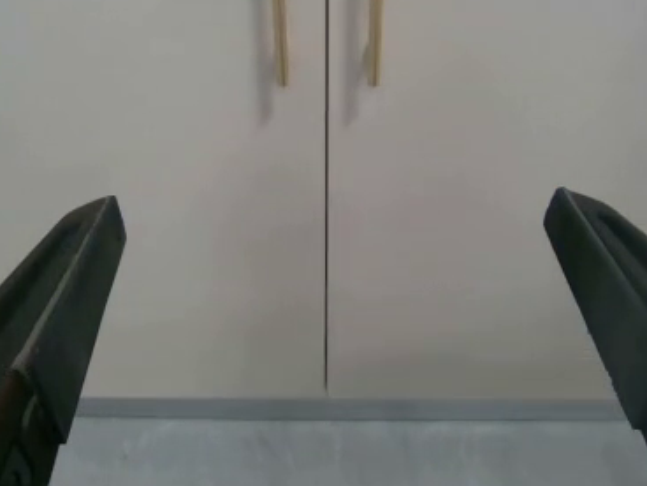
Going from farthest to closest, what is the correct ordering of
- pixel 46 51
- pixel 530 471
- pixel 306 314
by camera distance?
pixel 530 471
pixel 306 314
pixel 46 51

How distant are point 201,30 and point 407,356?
1.527 feet

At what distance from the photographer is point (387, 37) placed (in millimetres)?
512

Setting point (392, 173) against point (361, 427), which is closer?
point (392, 173)

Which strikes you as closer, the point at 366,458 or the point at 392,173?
the point at 392,173

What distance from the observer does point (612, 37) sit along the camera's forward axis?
51.8 centimetres

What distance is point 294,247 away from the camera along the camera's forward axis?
2.112ft

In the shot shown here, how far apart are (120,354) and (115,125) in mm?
323

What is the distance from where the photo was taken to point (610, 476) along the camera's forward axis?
2.707 ft

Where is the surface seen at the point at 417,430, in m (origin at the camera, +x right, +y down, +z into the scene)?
(0.139, 0.279, 0.868)

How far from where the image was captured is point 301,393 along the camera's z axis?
2.573 feet

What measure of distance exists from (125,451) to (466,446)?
0.501m

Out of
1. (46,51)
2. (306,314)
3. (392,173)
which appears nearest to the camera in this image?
(46,51)

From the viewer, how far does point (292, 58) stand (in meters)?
0.522

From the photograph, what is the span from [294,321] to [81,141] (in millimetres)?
321

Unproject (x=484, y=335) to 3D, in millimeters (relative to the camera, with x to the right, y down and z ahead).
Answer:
(199, 115, 727)

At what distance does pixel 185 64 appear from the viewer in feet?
1.710

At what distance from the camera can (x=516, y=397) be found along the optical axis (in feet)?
2.591

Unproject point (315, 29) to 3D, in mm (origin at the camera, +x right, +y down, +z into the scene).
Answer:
(-8, -189, 506)

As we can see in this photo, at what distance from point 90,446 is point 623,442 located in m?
0.788

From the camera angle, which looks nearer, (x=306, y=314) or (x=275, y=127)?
(x=275, y=127)

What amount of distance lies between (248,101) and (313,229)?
6.31 inches

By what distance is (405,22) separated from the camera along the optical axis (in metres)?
0.504
